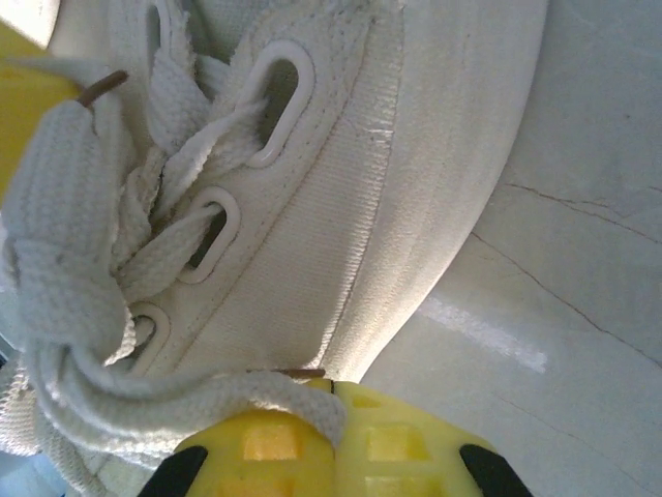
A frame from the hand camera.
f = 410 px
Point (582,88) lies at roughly 3.4 in from the camera.
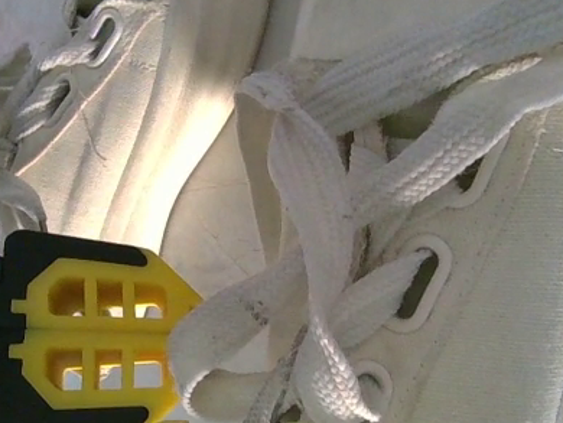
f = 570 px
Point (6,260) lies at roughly 5.4 in from the camera.
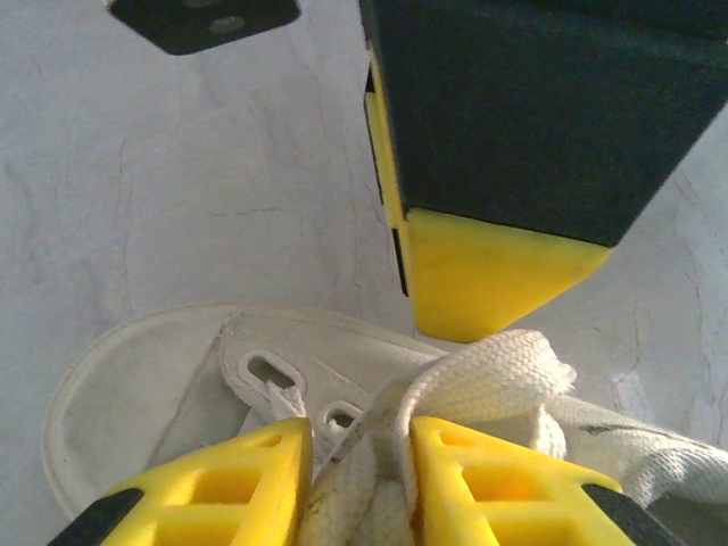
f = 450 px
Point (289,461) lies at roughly 2.9 in from the camera.
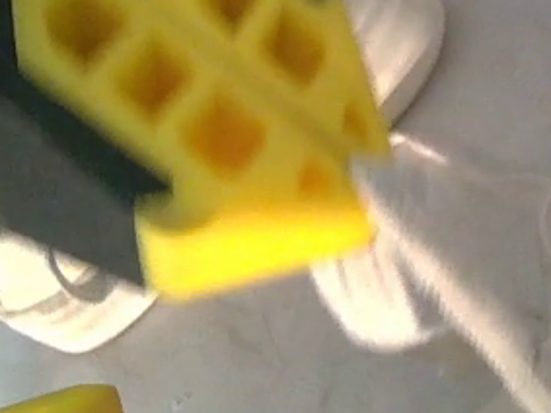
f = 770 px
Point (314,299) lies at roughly 12.7 in from the camera.
